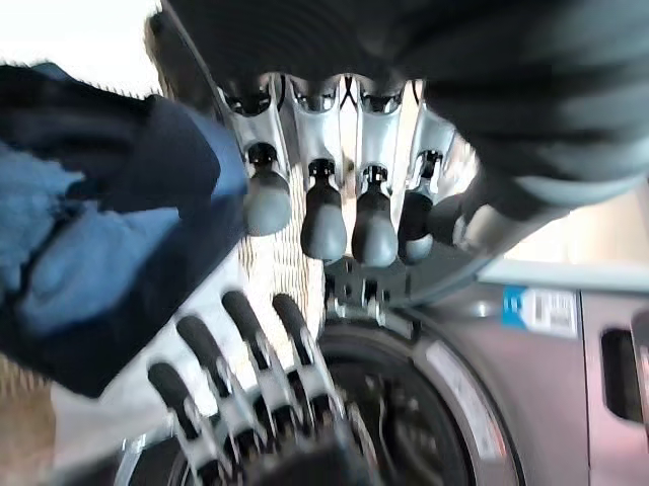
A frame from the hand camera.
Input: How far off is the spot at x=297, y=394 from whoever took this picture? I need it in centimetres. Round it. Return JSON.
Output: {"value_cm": 18}
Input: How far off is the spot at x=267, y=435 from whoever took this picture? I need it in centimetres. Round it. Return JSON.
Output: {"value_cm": 18}
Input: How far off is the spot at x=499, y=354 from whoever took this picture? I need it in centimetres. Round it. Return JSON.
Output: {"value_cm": 36}
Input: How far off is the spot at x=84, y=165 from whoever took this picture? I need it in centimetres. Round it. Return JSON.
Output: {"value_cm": 20}
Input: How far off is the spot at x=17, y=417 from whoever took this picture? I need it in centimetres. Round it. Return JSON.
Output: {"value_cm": 21}
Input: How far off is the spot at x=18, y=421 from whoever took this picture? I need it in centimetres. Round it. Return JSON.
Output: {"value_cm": 21}
